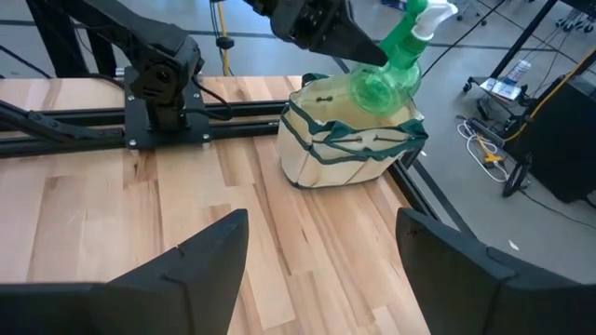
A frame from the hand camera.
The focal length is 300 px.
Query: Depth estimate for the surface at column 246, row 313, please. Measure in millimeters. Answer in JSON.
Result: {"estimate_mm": 348}
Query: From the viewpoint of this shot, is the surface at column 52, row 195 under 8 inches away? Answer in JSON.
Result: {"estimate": false}
